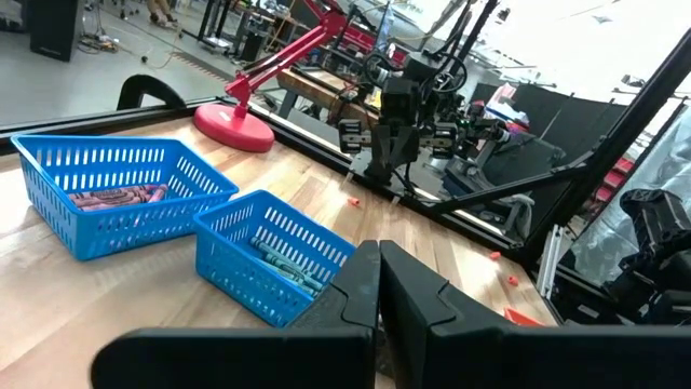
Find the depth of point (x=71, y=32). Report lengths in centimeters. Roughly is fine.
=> 282 centimeters.
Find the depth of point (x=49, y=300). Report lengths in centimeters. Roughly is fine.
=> 24 centimeters.
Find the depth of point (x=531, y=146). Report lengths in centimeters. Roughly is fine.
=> 268 centimeters.
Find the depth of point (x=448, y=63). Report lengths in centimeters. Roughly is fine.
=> 59 centimeters.
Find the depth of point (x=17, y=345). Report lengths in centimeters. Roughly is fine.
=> 21 centimeters.
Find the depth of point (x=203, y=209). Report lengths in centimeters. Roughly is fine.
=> 34 centimeters.
